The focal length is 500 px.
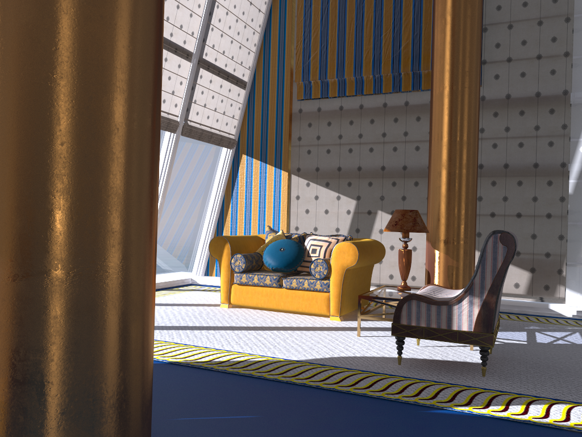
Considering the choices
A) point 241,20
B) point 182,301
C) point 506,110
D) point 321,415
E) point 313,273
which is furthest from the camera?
point 241,20

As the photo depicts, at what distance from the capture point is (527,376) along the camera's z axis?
3.39 m

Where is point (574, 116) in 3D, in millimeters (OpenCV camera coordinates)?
(3301, -1291, 6095)

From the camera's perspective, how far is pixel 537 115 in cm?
640

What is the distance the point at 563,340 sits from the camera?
179 inches

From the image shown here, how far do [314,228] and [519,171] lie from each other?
9.63 feet

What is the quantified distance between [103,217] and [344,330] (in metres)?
3.77

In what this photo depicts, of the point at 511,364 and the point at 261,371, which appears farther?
the point at 511,364

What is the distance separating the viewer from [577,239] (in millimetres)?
6063

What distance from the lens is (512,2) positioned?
21.4 feet

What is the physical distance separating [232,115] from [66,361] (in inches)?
277

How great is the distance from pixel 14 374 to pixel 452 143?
4.66 metres

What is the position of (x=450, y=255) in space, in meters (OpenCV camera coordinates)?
(1.49, 0.31, 5.06)

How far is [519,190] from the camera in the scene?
21.3ft

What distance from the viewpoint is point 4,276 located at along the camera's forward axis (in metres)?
1.07

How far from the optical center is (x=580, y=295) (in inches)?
238

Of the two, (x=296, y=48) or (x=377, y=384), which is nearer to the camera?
(x=377, y=384)

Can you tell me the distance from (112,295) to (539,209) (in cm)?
625

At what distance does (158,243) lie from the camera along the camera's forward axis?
31.1 meters

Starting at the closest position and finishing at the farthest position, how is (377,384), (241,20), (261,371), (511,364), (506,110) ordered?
(377,384) → (261,371) → (511,364) → (506,110) → (241,20)

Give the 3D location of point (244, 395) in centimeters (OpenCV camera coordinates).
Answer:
(-33, 98, 289)

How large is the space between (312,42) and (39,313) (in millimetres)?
7066

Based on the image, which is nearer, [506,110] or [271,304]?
[271,304]
